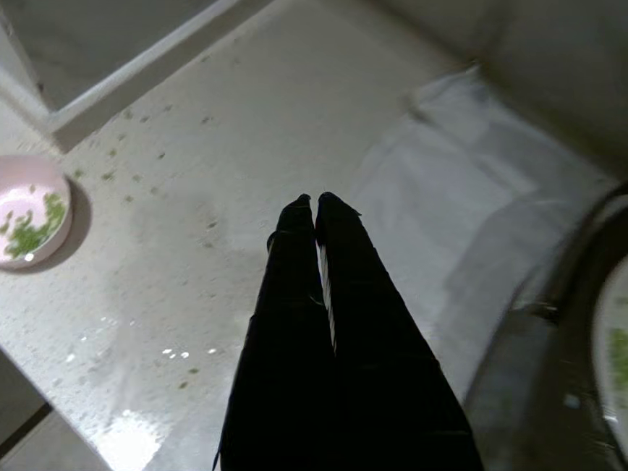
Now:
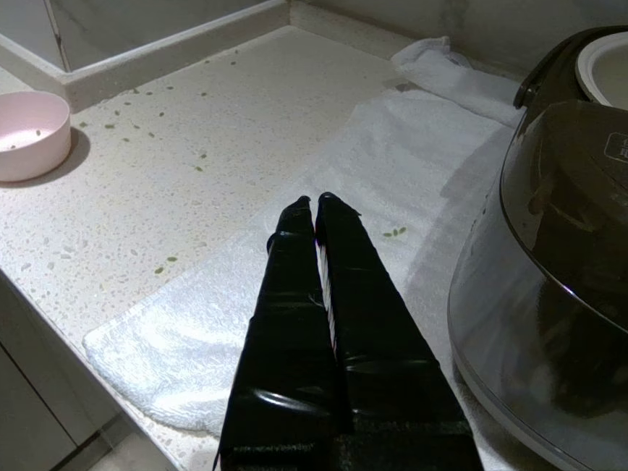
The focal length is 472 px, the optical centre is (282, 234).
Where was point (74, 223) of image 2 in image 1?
[93, 324]
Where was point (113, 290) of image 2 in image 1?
[144, 409]
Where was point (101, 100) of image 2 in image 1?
[92, 131]
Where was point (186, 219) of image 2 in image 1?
[202, 318]
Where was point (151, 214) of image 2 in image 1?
[167, 312]
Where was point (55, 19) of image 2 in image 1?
[34, 70]
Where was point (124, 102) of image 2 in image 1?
[118, 134]
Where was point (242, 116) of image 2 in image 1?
[249, 160]
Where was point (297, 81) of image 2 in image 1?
[307, 97]
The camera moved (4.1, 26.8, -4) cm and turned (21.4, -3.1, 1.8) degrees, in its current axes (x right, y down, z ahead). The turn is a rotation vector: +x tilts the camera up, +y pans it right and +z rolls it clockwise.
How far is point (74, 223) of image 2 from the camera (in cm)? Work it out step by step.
Match in image 1: (93, 324)
Lens distortion: small
Corrected for the turn = (93, 324) rotated by (-21.4, 3.1, -1.8) degrees = (101, 533)
Parallax in y = 533 - 223 = 310 px
Pixels from centre = 533 - 234 = 299 px
Depth = (focal length · move down - pixels from centre · move ahead) / parallax = (472 · 26.8 - 299 · (-4)) / 310 = (12649.6 - (-1196)) / 310 = 13845.6 / 310 = 44.7 cm
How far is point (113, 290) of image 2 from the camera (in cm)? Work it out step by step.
Match in image 1: (144, 409)
Lens distortion: small
Corrected for the turn = (144, 409) rotated by (-21.4, 3.1, -1.8) degrees = (150, 655)
Parallax in y = 655 - 290 = 365 px
Pixels from centre = 655 - 234 = 421 px
Depth = (focal length · move down - pixels from centre · move ahead) / parallax = (472 · 26.8 - 421 · (-4)) / 365 = (12649.6 - (-1684)) / 365 = 14333.6 / 365 = 39.3 cm
